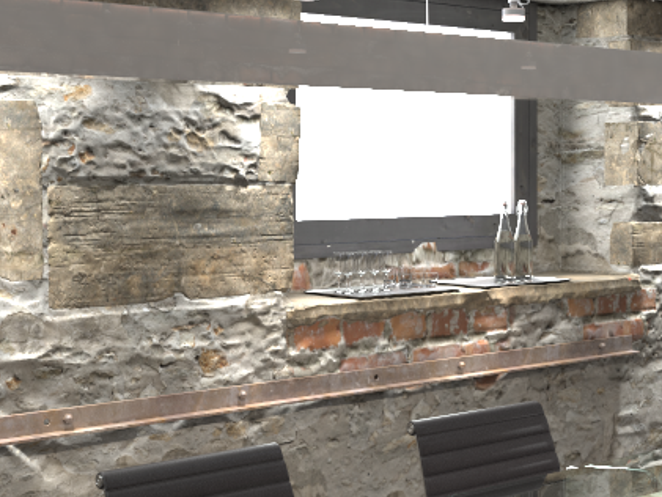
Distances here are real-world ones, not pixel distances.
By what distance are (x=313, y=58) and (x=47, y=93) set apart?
1.55 m

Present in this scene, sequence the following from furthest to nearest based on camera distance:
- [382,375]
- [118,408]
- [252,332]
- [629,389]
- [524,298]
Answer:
[629,389] → [524,298] → [382,375] → [252,332] → [118,408]

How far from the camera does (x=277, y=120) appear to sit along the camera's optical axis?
4.23 meters

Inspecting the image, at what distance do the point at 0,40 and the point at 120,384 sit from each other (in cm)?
201

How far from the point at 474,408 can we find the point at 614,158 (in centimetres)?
124

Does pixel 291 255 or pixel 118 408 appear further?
pixel 291 255

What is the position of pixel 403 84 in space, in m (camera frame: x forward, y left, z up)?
(2.53, -0.13, 0.30)

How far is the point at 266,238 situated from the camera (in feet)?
13.9

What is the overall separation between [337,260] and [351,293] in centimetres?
12

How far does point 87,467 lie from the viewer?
392 cm

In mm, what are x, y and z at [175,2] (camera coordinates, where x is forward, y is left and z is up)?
(4009, 440, 701)

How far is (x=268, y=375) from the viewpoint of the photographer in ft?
14.0

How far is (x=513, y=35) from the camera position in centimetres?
538

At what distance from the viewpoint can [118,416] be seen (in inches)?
154

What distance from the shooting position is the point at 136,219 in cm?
396

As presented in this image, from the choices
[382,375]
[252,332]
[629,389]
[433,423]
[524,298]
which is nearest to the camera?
[433,423]

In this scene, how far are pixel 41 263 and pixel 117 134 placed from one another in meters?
0.41

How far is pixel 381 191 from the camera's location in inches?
198

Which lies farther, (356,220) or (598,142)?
(598,142)

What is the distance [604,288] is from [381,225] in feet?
2.94

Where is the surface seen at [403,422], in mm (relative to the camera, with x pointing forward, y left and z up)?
(4599, -240, -571)

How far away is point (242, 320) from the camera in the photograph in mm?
4194

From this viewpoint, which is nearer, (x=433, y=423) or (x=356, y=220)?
(x=433, y=423)
